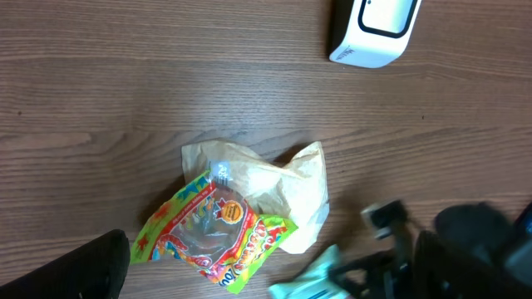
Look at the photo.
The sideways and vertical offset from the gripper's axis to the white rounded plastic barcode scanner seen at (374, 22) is 13.1 cm right and 6.9 cm up.
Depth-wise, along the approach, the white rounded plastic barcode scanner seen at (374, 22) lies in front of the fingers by 29.3 cm.
